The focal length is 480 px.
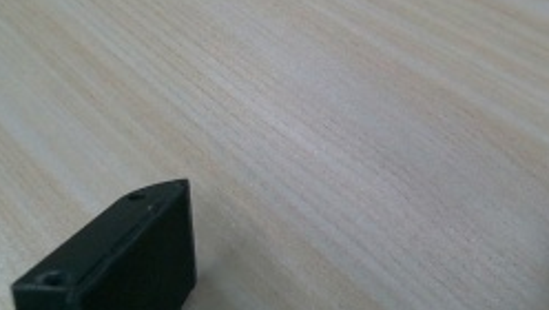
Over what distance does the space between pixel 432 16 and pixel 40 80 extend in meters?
0.109

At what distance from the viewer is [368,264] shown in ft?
0.336

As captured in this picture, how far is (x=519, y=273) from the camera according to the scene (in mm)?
96

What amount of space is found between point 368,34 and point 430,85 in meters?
0.024

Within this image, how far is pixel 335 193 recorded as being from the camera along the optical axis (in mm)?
111

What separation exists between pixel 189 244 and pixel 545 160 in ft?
0.274

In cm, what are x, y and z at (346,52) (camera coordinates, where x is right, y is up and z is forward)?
(2.0, 2.8, 13.1)

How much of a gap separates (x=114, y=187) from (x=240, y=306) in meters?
0.043

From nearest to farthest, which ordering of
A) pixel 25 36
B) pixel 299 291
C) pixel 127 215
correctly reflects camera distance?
pixel 127 215, pixel 299 291, pixel 25 36

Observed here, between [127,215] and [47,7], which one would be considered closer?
[127,215]

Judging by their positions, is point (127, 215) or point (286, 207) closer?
point (127, 215)

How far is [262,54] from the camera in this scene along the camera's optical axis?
13.5 centimetres

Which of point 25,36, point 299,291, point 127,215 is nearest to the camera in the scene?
point 127,215

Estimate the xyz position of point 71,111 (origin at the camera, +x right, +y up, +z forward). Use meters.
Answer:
(-0.051, 0.011, 0.133)

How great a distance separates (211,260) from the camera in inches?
4.27

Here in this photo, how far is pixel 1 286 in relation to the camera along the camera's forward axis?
11.2 cm

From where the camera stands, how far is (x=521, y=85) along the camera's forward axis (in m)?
0.119

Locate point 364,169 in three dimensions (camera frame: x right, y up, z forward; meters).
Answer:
(0.022, -0.003, 0.113)

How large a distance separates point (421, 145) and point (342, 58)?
0.033 metres

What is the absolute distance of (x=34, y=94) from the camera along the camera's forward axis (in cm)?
13.8

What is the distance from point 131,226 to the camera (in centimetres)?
7.2
